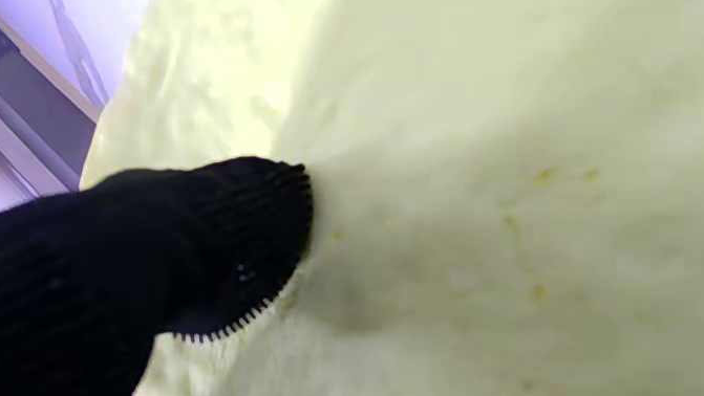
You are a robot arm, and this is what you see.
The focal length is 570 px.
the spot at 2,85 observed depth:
66 cm
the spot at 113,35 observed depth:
48 cm
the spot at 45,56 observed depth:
66 cm
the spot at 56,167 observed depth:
62 cm
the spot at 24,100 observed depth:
66 cm
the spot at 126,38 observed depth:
47 cm
